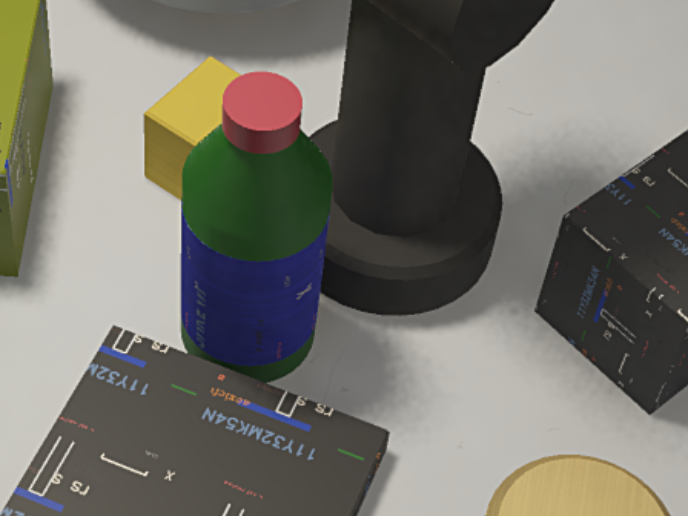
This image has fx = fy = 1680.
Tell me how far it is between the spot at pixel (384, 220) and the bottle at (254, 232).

0.10 meters.

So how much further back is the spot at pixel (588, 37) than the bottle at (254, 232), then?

0.23 meters.

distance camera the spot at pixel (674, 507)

0.71 meters.

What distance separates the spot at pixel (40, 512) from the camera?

0.66 meters.

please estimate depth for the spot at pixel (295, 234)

0.65 meters.

